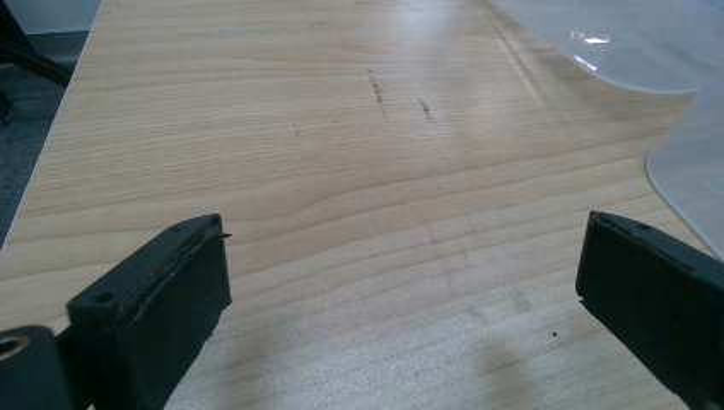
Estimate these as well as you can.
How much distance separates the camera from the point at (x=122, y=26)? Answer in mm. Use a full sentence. In camera coordinates, the point at (x=122, y=26) has a depth of 252mm.
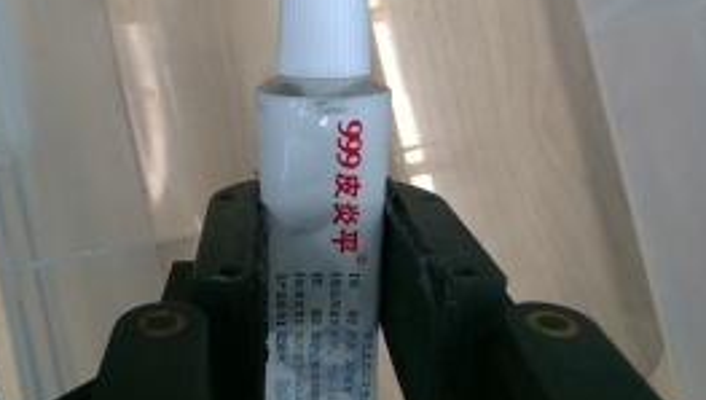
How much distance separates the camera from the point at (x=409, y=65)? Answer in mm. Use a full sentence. In camera coordinates, the point at (x=409, y=65) has a depth of 236mm.
